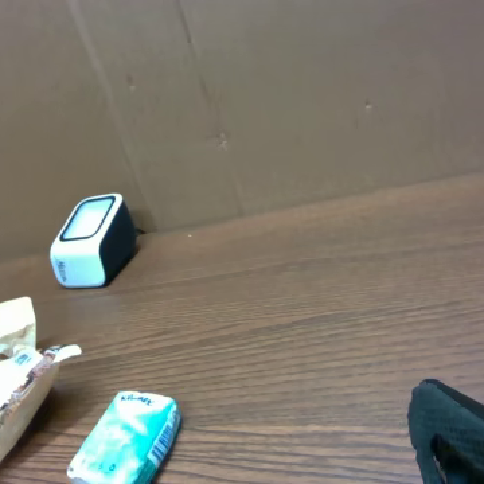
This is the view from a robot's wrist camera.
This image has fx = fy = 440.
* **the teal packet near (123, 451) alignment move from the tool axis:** left 5.4 cm, down 18.1 cm
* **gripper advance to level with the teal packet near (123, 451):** 13.6 cm
